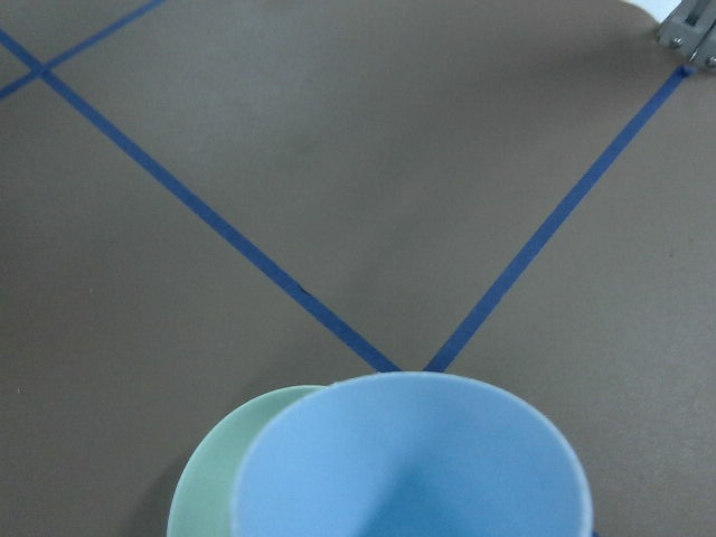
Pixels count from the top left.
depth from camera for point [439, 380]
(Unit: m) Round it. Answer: 0.17 m
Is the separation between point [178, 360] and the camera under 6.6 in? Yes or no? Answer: No
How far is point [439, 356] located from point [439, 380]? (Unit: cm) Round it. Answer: 14 cm
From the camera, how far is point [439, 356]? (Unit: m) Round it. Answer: 0.31 m
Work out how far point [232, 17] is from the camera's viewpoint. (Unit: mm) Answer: 464 mm
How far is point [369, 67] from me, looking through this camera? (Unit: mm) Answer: 433 mm
